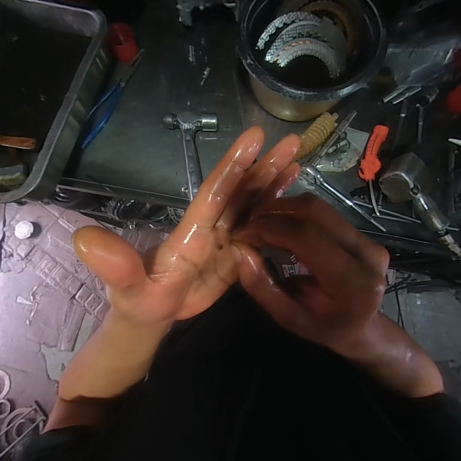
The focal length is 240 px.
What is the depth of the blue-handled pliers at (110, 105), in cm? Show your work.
Opposite edges: (142, 49), (81, 150)
Real size parallel to the image plane ≈ 30.1 cm
Apparent size = √((142 - 81)² + (150 - 49)²) = 118 px
Distance from the camera = focal length × real size / apparent size = 240 × 30.1 / 118 = 61.2 cm
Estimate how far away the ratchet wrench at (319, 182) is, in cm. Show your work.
Opposite edges: (304, 164), (382, 232)
Real size parallel to the image plane ≈ 24.4 cm
Apparent size = √((382 - 304)² + (232 - 164)²) = 103 px
Distance from the camera = focal length × real size / apparent size = 240 × 24.4 / 103 = 56.9 cm
